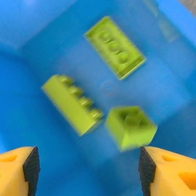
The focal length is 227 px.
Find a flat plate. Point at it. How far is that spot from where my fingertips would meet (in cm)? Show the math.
Where the fingertips would meet: pixel (89, 157), depth ≈ 9.3 cm
Flat plate: pixel (115, 47), depth ≈ 23.8 cm
Ahead = object depth - fingertip depth = 23.8 - 9.3 = 14.5 cm
Right of the fingertips ≈ 2.8 cm
Down from the fingertips ≈ -6.0 cm
Distance = √(ahead² + right² + down²) = √(14.5² + 2.8² + (-6.0)²) = 15.9 cm
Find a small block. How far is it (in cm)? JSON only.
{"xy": [131, 127], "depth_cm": 19.0}
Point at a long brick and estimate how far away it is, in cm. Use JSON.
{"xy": [72, 104], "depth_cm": 21.8}
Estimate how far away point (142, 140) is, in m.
0.20
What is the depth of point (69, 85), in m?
0.23
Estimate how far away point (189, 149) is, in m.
0.21
